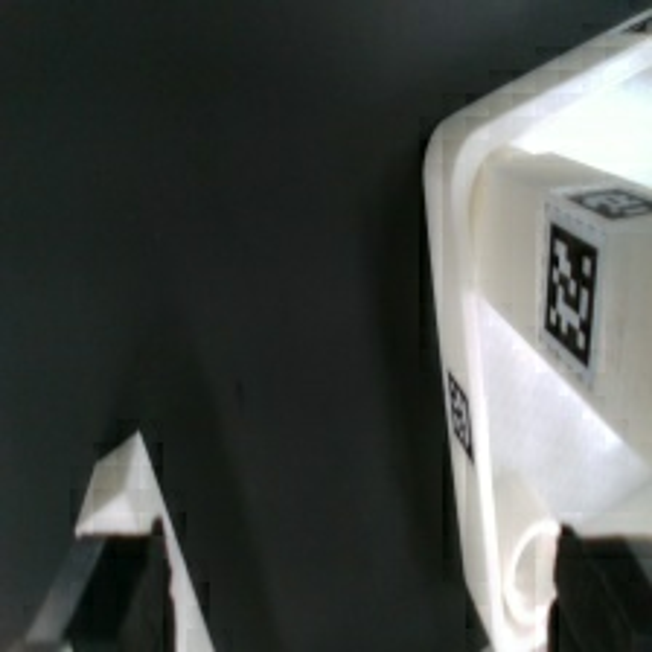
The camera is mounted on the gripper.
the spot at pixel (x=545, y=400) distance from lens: 9 in
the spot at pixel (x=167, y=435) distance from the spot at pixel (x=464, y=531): 6 in
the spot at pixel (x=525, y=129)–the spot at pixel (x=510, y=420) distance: 3 in
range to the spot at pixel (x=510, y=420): 9 in
